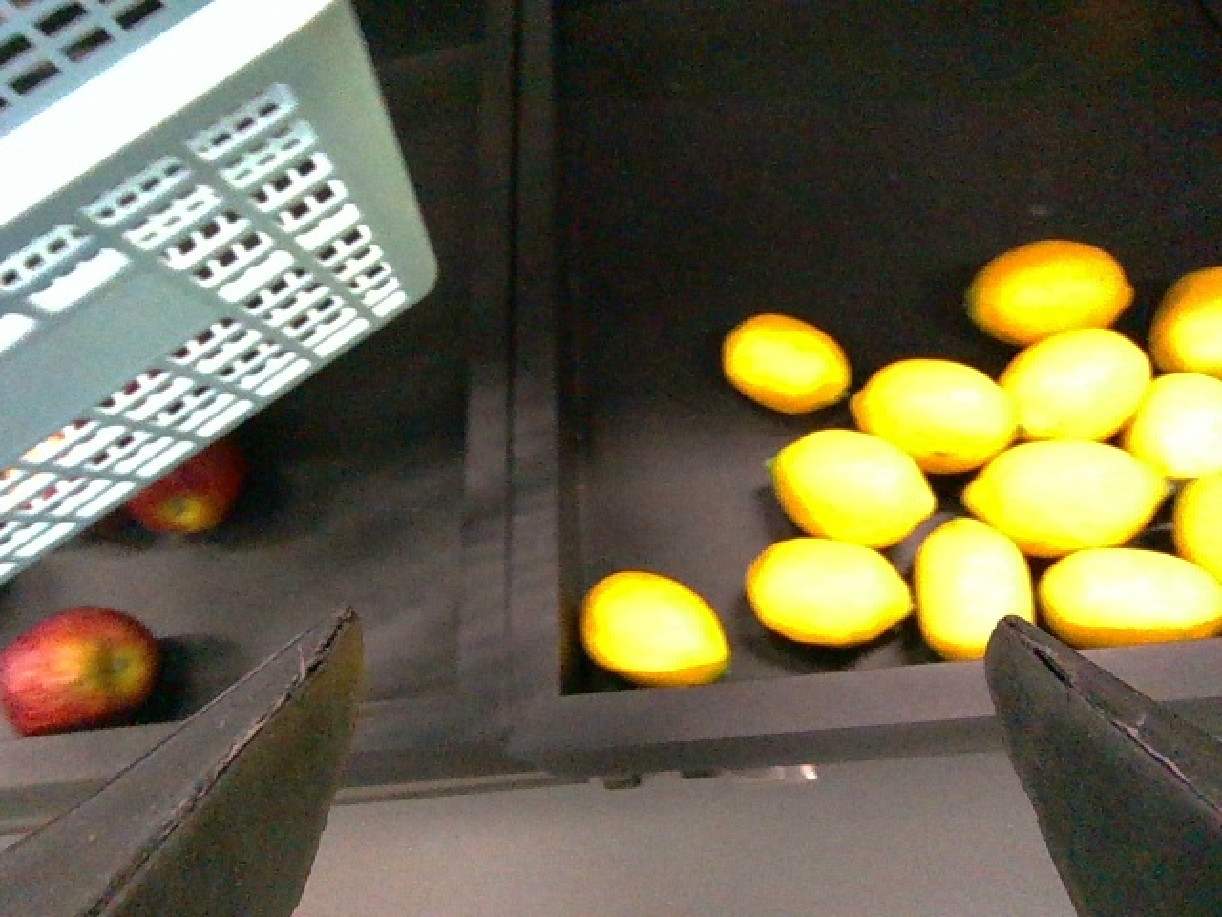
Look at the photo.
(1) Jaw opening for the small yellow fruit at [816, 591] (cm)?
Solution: 5.4 cm.
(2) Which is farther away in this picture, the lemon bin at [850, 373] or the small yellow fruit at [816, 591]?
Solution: The lemon bin.
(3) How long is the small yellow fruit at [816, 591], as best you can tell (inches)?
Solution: 3.3 in.
